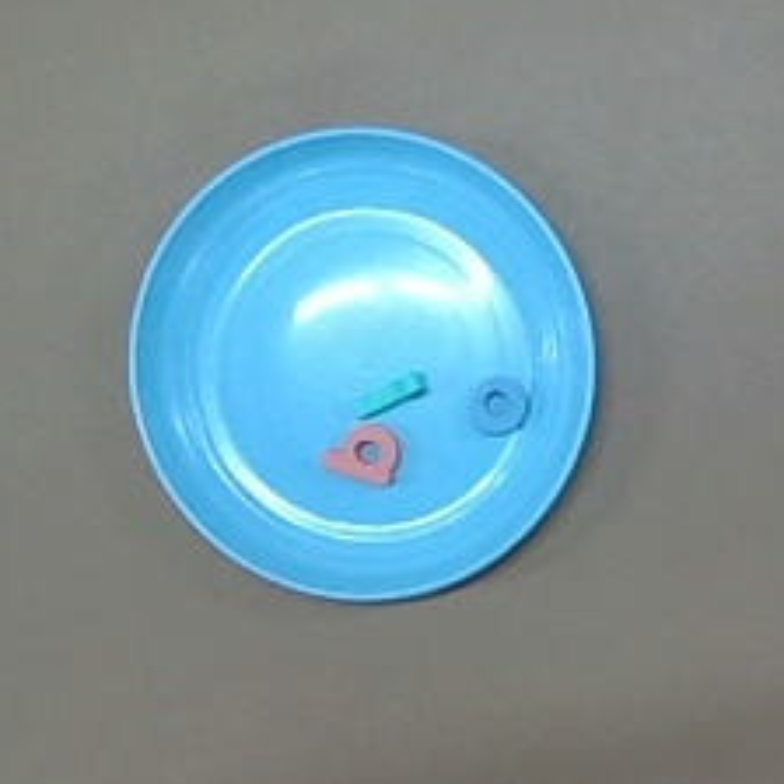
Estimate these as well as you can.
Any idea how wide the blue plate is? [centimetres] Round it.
20 centimeters
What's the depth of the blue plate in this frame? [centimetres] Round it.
59 centimeters
